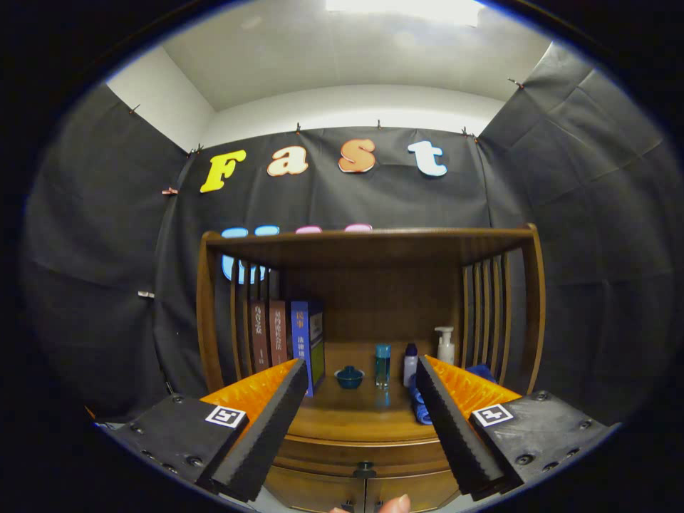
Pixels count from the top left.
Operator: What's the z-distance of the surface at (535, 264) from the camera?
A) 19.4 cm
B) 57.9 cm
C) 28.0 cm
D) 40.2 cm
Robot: C
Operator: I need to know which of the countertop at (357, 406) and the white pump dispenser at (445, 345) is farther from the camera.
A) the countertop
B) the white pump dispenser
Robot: B
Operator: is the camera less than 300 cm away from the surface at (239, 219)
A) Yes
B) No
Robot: A
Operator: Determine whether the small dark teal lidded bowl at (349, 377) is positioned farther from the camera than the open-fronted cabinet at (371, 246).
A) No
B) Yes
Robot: B
